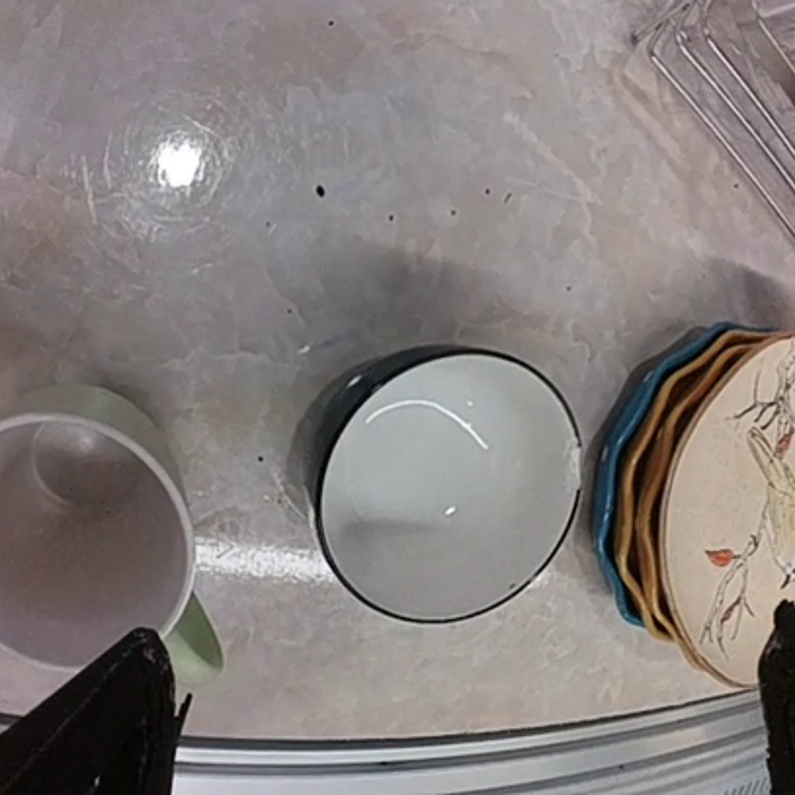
The answer for where the cream bird-print plate at (774, 493) is vertically in the image relative to the rack at (735, 100) is down.
Left/right direction to push the blue plate at (622, 424) to the cream bird-print plate at (774, 493): right.
Sliding the blue plate at (622, 424) over to the rack at (735, 100) would move it in the image in this vertical direction: up.
